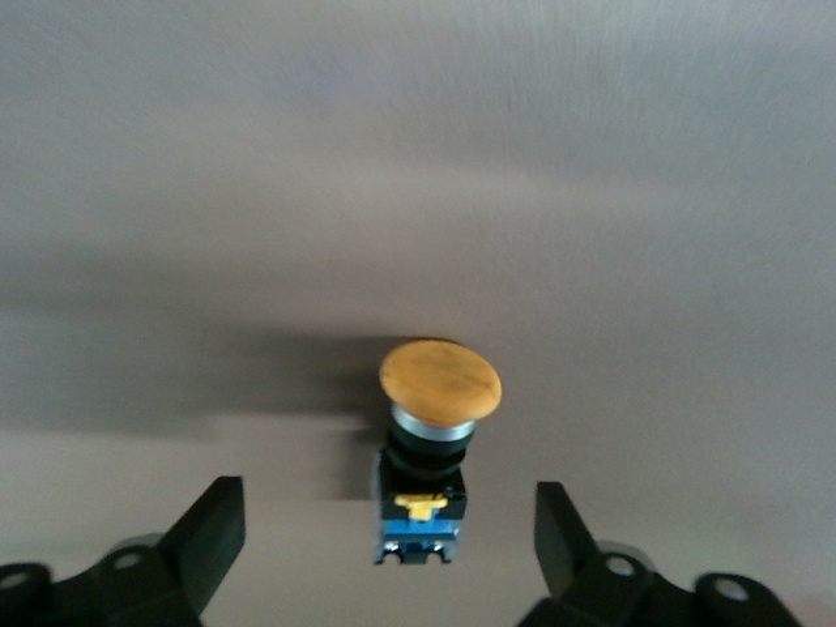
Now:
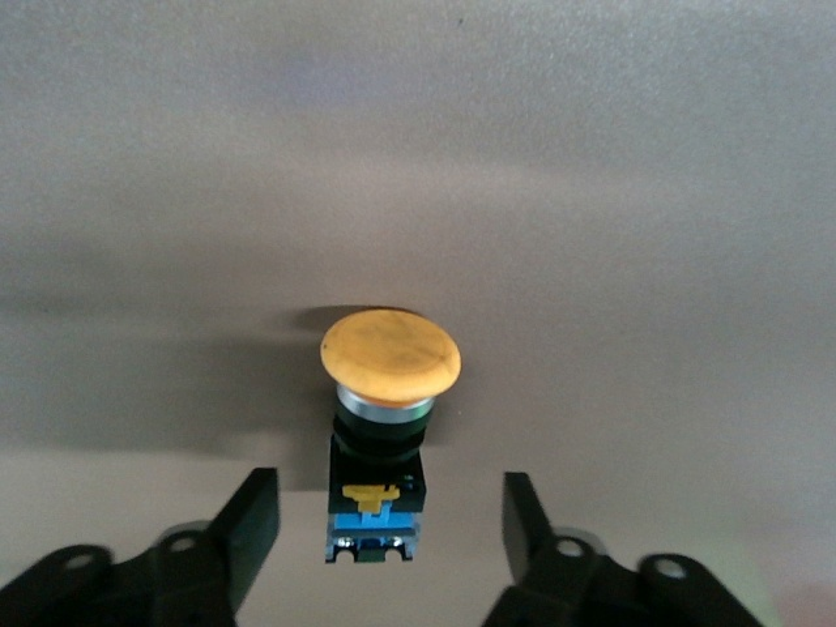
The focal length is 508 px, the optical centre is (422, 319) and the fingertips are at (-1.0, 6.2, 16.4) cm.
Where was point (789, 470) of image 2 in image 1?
[785, 481]
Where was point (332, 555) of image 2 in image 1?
[380, 558]
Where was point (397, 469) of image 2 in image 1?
[443, 481]
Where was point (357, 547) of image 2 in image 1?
[402, 551]
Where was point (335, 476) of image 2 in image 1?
[387, 485]
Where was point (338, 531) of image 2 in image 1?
[388, 536]
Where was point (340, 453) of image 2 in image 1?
[392, 466]
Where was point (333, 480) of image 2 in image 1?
[386, 489]
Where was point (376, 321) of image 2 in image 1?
[427, 352]
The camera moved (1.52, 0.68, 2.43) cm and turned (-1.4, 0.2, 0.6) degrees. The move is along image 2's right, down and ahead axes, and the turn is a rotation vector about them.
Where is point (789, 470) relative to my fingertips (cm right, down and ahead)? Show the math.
In image 1: (785, 481)
Lens distortion: small
With the camera's turn undone = (785, 481) rotated by (1.4, -0.2, -0.6) degrees = (781, 463)
Shift in x = 781 - 789 = -8 px, too small to triangulate
Depth by eye ≈ 21.7 cm
Right of the camera ≈ 15.9 cm
Down from the camera ≈ 6.6 cm
From the fingertips = (right, down, depth) - fingertips = (15.9, 6.6, 21.7) - (-1.0, 6.2, 16.4) = (16.9, 0.4, 5.3) cm
Would the fingertips close on that exact spot? no
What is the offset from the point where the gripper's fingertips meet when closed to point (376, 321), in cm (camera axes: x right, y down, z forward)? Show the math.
In image 1: (427, 352)
Lens distortion: small
With the camera's turn undone = (427, 352) rotated by (1.4, -0.2, -0.6) degrees = (426, 340)
Shift in x = 426 - 376 = 50 px
Pixels from centre = 426 - 422 = 4 px
Depth = (focal length × move right - pixels from centre × move ahead) / shift = (508 × 1.52 - 4 × 2.43) / 50 = (772.16 - 9.72) / 50 = 762.44 / 50 = 15.2 cm
Right of the camera = (x - centre x) × depth / focal length = (376 - 422) × 15.2 / 508 = -1.4 cm
Down from the camera = (y - centre y) × depth / focal length = (321 - 319) × 15.2 / 508 = 0.1 cm
From the fingertips = (right, down, depth) - fingertips = (-1.4, 0.1, 15.2) - (-1.0, 6.2, 16.4) = (-0.4, -6.1, -1.2) cm
Would the fingertips close on that exact spot? no
